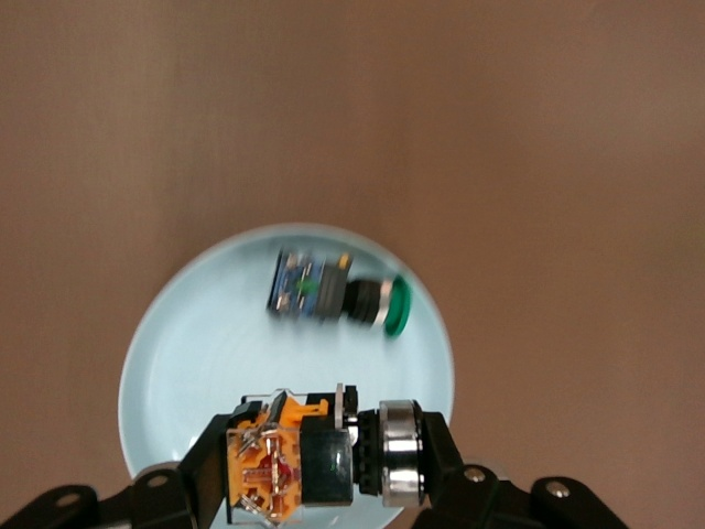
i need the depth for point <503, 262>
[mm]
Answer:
about 297 mm
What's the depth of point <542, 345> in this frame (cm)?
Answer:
about 30.1 cm
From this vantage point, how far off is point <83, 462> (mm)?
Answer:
about 221 mm
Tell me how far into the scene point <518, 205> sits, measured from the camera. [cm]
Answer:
about 30.3 cm
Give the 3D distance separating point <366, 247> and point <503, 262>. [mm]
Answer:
about 108 mm
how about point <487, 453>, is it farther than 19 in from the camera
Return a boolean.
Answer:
false
